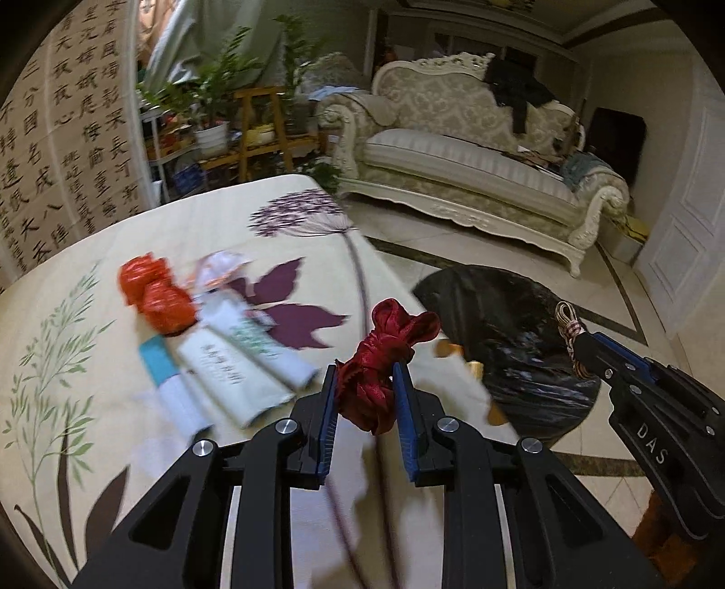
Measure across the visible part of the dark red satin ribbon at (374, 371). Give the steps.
Actual size ≈ 5.7 cm
Edge pixels: (350, 421), (405, 310)
Size in the image = √((405 − 350)² + (421 − 310)²) = 124 px
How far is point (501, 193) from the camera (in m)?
1.246
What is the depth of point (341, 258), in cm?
24.2
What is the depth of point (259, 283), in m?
0.215
